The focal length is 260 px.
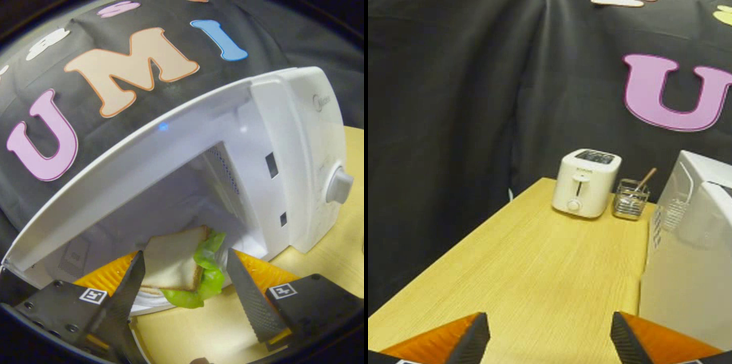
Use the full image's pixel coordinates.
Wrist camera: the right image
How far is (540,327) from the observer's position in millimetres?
279

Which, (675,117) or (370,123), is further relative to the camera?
(675,117)

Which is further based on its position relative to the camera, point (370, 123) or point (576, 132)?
point (576, 132)

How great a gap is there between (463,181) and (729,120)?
733 mm

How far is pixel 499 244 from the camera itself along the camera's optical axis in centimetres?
44.1

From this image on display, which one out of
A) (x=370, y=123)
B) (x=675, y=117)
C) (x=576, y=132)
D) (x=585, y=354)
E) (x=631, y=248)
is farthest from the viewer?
(x=576, y=132)

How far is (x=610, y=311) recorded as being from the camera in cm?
31.9

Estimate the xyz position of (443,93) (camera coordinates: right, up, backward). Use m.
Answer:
(-0.226, 0.225, -0.491)

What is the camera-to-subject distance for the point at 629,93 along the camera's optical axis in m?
0.664

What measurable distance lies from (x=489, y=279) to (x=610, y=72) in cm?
67.2

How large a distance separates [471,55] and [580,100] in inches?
13.30

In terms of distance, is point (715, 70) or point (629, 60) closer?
point (715, 70)

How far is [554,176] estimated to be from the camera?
795 millimetres

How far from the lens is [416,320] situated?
0.827ft

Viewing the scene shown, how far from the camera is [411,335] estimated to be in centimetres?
22.7

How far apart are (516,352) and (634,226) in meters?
0.438

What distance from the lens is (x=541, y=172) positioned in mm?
803

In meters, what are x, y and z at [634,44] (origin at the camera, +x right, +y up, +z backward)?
(0.234, 0.464, -0.609)

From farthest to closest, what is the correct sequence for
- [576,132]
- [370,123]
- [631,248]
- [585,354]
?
[576,132]
[631,248]
[370,123]
[585,354]

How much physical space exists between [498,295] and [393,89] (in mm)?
444

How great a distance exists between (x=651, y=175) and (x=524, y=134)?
0.398 metres

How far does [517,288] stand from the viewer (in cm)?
34.3

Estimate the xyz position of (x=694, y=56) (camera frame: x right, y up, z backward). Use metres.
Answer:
(0.386, 0.415, -0.539)
